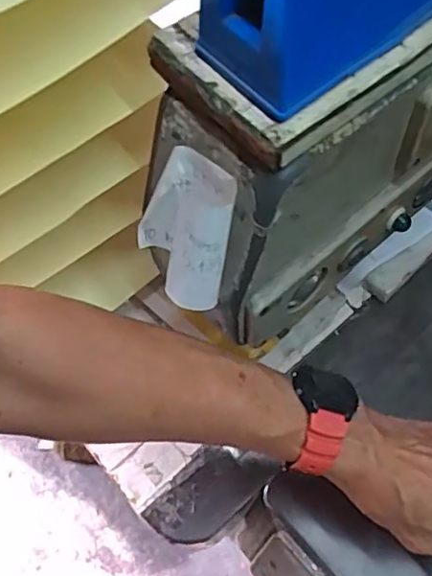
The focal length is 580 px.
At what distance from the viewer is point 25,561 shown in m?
1.297

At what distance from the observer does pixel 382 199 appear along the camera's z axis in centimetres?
39.6

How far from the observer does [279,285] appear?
36.9 cm

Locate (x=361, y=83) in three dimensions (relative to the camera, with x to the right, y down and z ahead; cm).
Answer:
(7.4, -10.3, 29.1)

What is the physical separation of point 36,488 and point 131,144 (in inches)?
46.14

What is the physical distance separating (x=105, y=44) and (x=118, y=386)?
0.611 feet

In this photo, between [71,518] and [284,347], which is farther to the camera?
[71,518]

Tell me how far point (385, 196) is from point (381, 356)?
0.179m

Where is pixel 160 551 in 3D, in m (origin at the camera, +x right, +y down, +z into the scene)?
(-0.120, 0.571, 1.290)

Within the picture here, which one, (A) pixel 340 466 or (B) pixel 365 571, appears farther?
(B) pixel 365 571

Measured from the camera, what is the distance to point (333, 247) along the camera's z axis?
383 mm

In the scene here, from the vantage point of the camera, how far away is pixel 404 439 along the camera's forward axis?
37.1 centimetres

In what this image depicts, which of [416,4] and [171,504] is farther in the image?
[171,504]

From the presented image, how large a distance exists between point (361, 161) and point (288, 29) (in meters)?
0.105

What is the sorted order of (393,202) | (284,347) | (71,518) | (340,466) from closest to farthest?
(340,466) → (393,202) → (284,347) → (71,518)

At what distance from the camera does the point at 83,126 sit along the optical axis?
35.6 cm

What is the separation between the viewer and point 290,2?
0.247m

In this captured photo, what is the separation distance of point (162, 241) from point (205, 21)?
135 millimetres

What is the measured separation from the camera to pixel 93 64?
32.6 centimetres

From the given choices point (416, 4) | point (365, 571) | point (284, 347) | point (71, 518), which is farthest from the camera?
point (71, 518)

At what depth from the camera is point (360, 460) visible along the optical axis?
357 mm

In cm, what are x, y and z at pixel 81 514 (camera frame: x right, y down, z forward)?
(-30.1, 50.8, 133.9)

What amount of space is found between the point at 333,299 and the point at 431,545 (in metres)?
0.227
